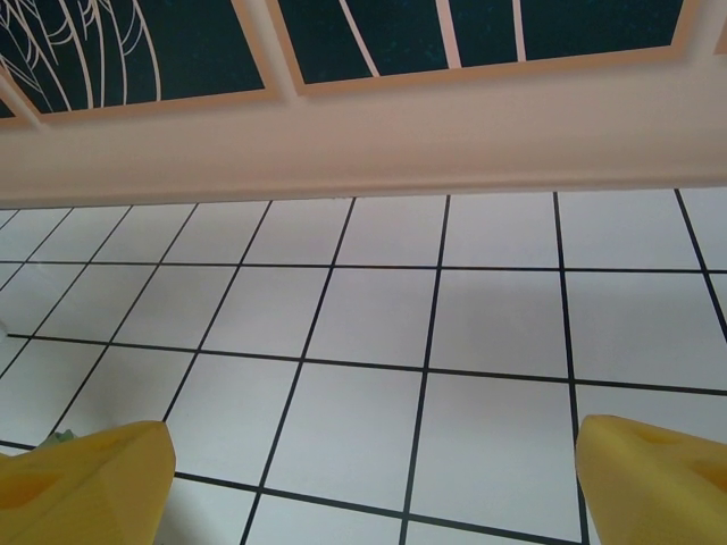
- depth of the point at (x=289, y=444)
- 31.8cm.
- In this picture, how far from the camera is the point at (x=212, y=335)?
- 39.9cm.
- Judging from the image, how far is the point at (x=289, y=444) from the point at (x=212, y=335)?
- 13.3cm.
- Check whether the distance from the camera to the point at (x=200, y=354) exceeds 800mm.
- No.
